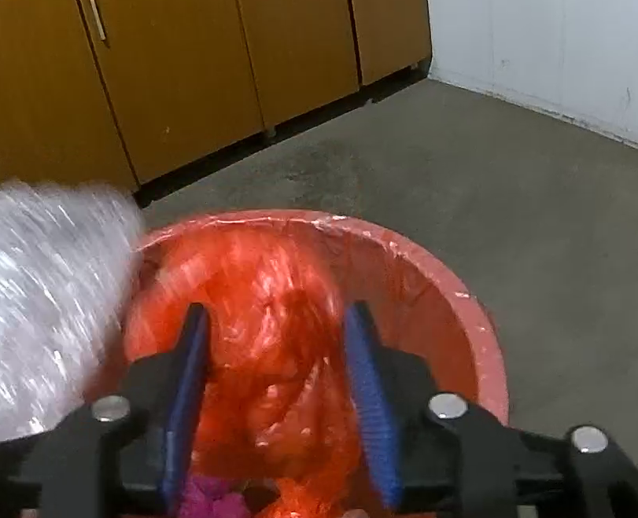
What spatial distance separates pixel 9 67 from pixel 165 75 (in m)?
0.412

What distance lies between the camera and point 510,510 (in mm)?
60

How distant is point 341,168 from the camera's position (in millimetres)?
1326

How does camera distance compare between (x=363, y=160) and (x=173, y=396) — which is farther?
(x=363, y=160)

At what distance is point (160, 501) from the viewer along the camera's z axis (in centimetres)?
6.7

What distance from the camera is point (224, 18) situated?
1162mm

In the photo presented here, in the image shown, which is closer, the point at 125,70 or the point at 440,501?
the point at 440,501

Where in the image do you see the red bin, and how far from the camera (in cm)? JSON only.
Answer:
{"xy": [470, 332], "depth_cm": 22.7}

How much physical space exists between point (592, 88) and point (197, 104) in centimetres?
116.0

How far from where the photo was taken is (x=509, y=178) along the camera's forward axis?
1.163 m

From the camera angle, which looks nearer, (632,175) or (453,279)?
(453,279)

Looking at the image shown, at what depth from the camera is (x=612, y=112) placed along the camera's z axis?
46.99 inches

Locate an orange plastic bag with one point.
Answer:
(274, 316)

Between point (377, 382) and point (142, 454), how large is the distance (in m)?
0.048

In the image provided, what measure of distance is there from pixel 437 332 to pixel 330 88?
1350mm

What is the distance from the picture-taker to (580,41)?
1.151 metres

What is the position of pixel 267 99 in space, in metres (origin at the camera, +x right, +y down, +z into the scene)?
(-0.151, -0.470, 1.367)

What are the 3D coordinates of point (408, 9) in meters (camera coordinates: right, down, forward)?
(0.328, -0.855, 1.498)

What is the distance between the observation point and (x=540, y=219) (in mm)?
1025
